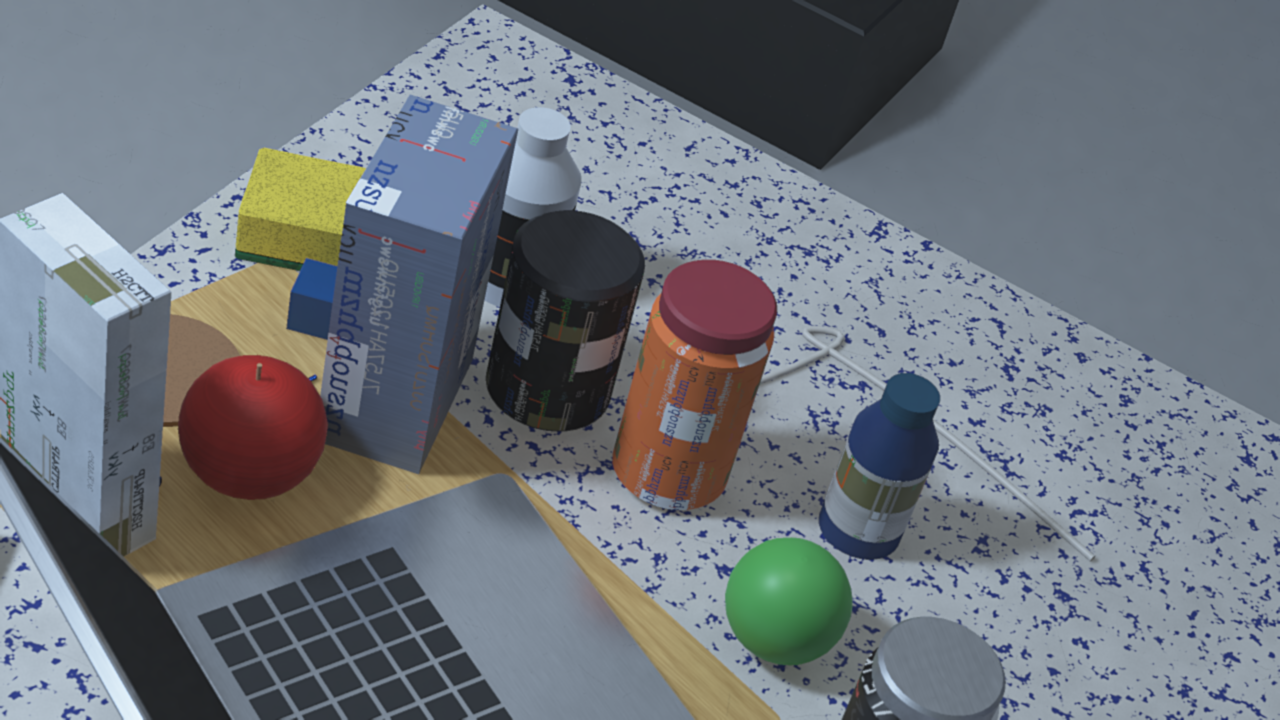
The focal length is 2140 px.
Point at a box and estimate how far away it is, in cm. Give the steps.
Location: (413, 280)
Opposite edges: (374, 459), (444, 105)
Size in the image = sqrt((444 - 374)**2 + (459 - 105)**2) = 361 px
Actual size ~ 19.9 cm
Depth = focal length * actual size / size in the image = 2140 * 19.9 / 361 = 118.0 cm
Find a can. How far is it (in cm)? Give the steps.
Location: (563, 319)
Opposite edges: (535, 428), (589, 213)
Size in the image = sqrt((589 - 535)**2 + (428 - 213)**2) = 222 px
Actual size ~ 12.6 cm
Depth = focal length * actual size / size in the image = 2140 * 12.6 / 222 = 121.5 cm
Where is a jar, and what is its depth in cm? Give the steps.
Location: (694, 384)
Opposite edges: (653, 504), (732, 263)
Size in the image = sqrt((732 - 653)**2 + (504 - 263)**2) = 254 px
Actual size ~ 14.5 cm
Depth = focal length * actual size / size in the image = 2140 * 14.5 / 254 = 122.2 cm
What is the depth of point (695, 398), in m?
1.132
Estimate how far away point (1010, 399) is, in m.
1.323
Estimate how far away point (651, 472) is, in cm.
117.6
